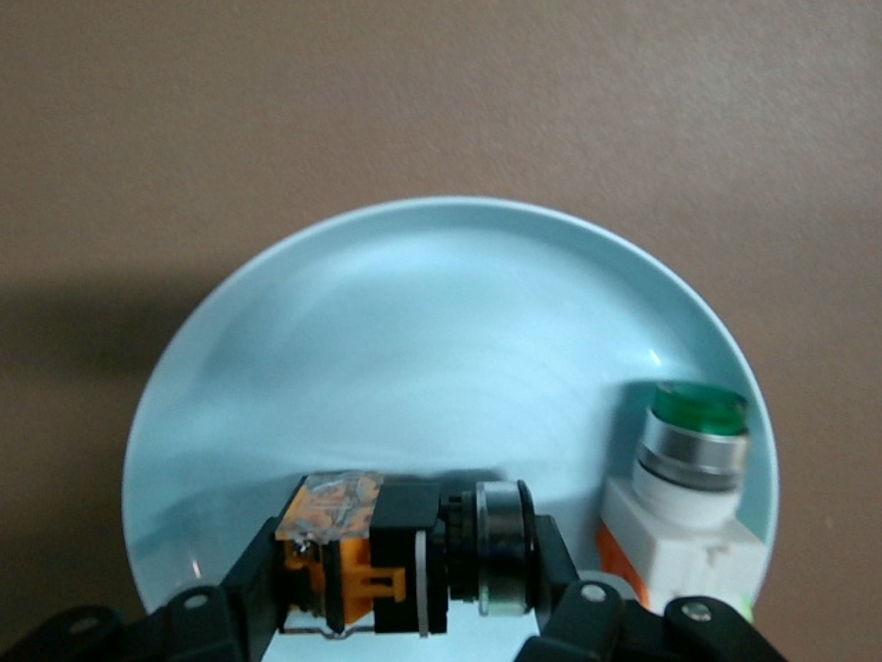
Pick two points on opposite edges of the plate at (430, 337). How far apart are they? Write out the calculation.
Actual size ≈ 16.3 cm
Edges: (136, 418), (745, 361)
Size in the image = √((745 - 136)² + (418 - 361)²) = 612 px
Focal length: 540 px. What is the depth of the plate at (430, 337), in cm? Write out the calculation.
Depth = focal length · actual size / size in the image = 540 · 16.3 / 612 = 14.4 cm
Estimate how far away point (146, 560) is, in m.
0.151
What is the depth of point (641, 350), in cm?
15.6
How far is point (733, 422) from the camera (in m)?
0.138
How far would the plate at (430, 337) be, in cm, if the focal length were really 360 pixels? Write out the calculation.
Depth = focal length · actual size / size in the image = 360 · 16.3 / 612 = 9.6 cm
